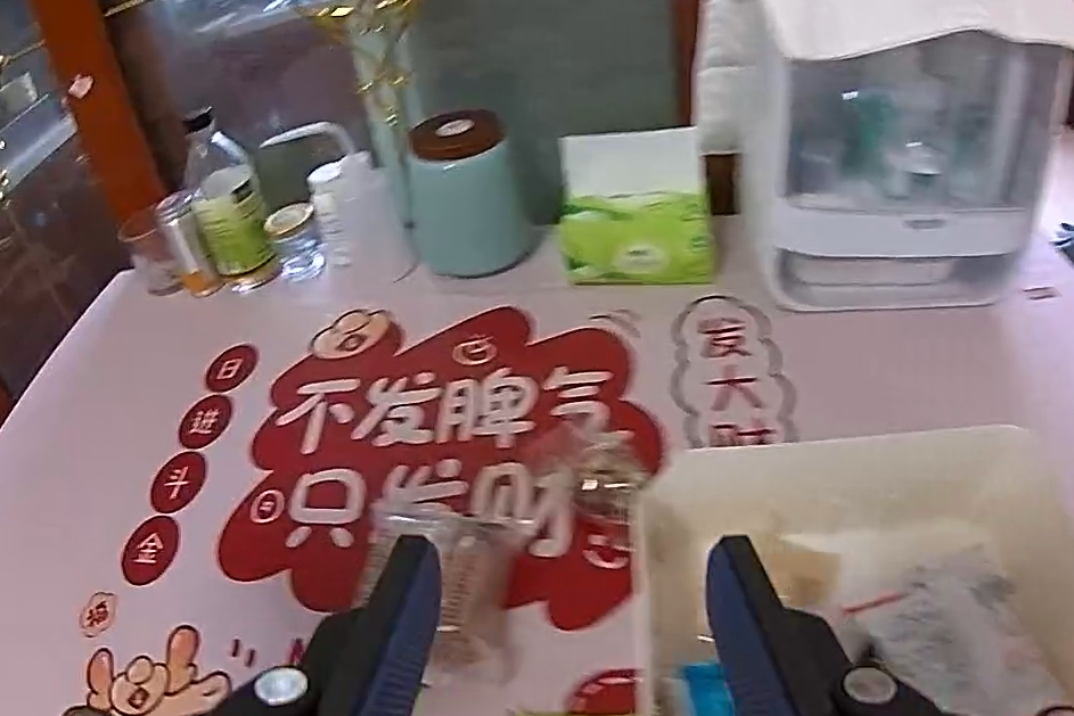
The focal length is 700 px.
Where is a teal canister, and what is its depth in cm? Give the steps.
Pixel: (470, 225)
Edge pixels: (437, 115), (487, 273)
Span in the image = √((487 - 437)² + (273 - 115)²) = 166 px
Actual span ≈ 15.5 cm
Depth = focal length · actual span / span in the image = 700 · 15.5 / 166 = 65.4 cm
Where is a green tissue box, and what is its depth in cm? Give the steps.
Pixel: (636, 200)
Edge pixels: (562, 214), (708, 204)
Span in the image = √((708 - 562)² + (214 - 204)²) = 146 px
Actual span ≈ 12.7 cm
Depth = focal length · actual span / span in the image = 700 · 12.7 / 146 = 60.9 cm
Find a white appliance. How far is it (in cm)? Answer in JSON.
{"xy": [888, 88], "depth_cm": 44.0}
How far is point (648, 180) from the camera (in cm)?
60.0
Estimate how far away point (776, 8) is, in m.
0.39
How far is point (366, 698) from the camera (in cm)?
7.7
